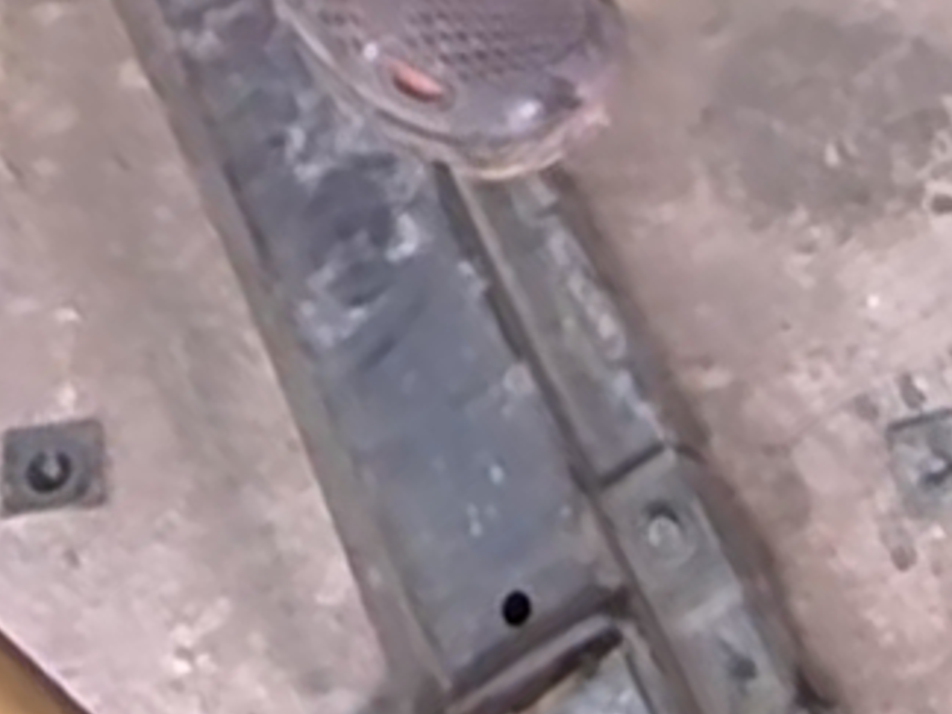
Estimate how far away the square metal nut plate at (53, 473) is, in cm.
66.3
